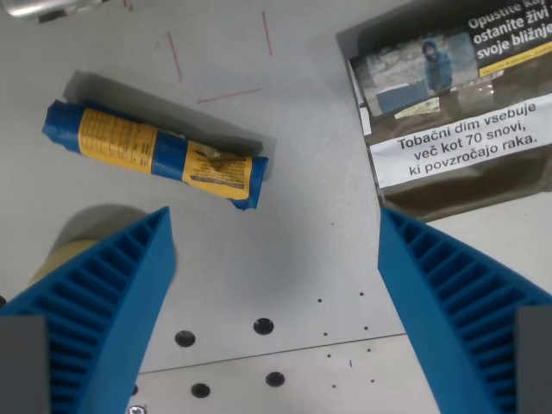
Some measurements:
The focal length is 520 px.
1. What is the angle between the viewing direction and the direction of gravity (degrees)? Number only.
25
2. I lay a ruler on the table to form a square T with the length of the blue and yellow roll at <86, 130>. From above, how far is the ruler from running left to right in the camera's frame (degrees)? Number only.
70
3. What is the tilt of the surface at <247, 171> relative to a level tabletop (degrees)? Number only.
32
